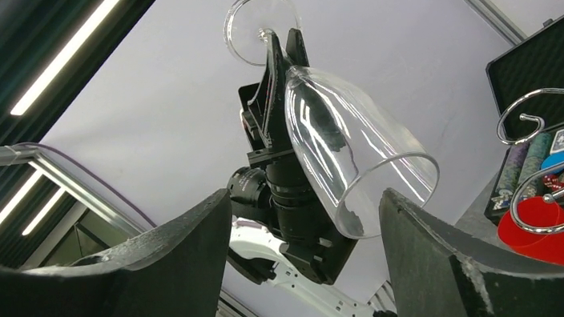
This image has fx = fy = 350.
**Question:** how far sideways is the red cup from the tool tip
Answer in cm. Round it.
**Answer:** Right by 30 centimeters.

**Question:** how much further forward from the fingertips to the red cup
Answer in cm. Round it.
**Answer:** 9 centimeters.

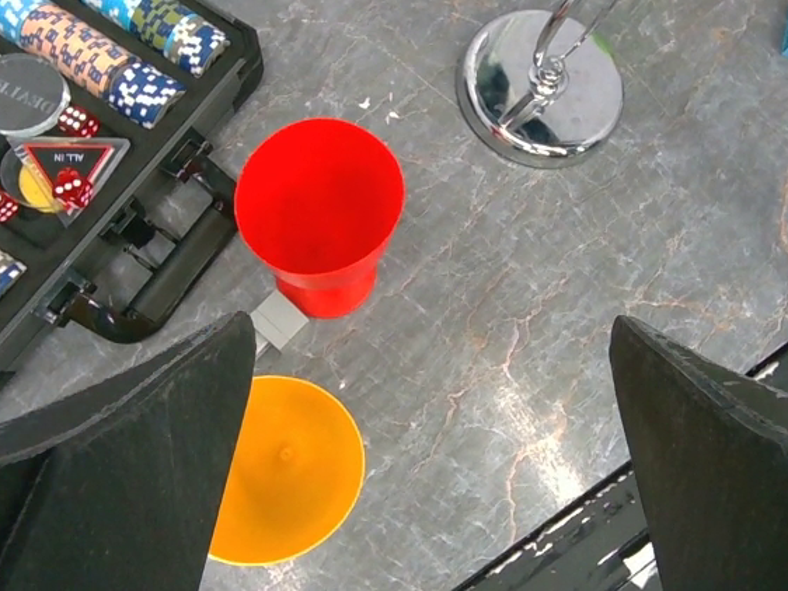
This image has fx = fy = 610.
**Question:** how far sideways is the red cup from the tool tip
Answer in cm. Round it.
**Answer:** Left by 7 centimeters.

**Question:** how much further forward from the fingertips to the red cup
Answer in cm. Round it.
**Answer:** 17 centimeters.

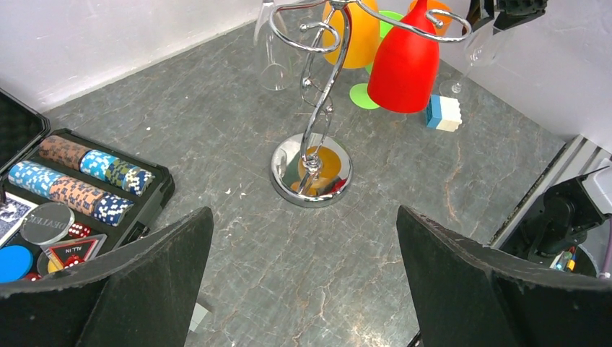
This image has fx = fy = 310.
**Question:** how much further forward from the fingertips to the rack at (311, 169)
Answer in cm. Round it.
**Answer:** 26 centimeters.

